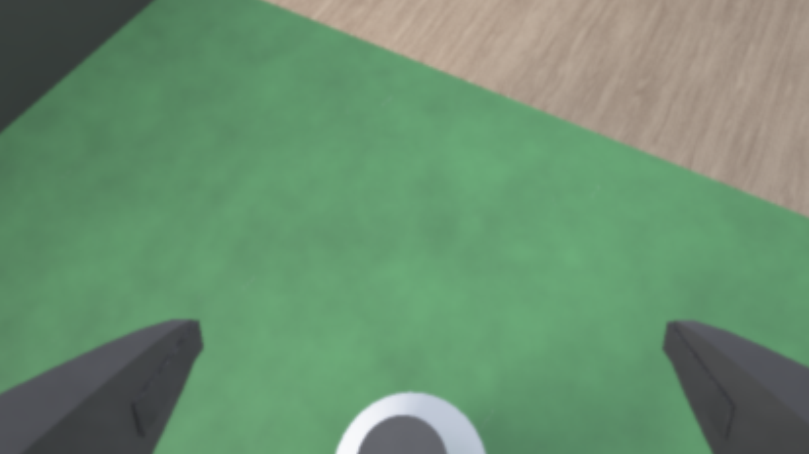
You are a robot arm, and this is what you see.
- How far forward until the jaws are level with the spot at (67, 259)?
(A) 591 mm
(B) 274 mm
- B
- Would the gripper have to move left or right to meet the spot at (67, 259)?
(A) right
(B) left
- B
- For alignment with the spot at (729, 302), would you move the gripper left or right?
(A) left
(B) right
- B
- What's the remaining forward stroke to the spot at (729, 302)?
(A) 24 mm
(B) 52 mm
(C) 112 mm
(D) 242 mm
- D
